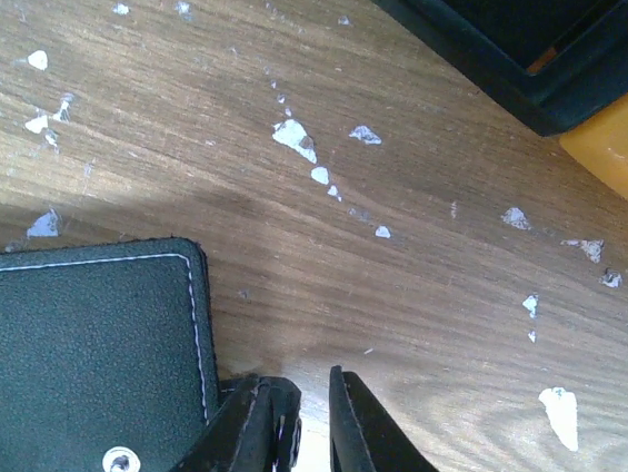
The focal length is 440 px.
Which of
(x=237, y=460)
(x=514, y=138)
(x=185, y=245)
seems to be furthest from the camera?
(x=514, y=138)

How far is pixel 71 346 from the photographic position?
102 mm

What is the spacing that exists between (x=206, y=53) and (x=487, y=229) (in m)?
0.090

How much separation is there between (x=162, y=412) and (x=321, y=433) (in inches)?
1.86

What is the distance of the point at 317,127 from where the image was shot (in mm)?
117

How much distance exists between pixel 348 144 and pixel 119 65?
6.3 centimetres

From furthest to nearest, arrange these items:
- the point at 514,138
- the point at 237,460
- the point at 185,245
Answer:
the point at 514,138 → the point at 185,245 → the point at 237,460

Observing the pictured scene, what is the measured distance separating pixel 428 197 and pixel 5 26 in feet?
0.387

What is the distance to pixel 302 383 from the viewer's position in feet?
0.407

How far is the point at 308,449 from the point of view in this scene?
0.415 feet

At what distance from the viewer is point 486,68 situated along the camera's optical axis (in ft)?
0.289

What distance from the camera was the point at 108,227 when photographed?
11.4cm

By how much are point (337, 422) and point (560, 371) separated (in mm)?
87

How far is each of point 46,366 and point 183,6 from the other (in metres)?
0.096

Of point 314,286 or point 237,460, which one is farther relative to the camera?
point 314,286

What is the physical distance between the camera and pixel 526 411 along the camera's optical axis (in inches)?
5.20

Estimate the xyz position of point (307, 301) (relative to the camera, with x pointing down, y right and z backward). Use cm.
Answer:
(1.8, -0.2, -12.2)

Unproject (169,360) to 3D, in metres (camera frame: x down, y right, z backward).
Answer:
(0.030, -0.035, -0.104)

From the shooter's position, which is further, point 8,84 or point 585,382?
point 585,382

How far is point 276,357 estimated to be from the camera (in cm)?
12.3

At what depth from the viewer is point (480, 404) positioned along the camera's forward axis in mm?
130

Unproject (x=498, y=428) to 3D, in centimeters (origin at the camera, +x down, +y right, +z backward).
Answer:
(5.8, 5.6, -13.2)

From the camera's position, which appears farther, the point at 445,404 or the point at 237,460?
the point at 445,404
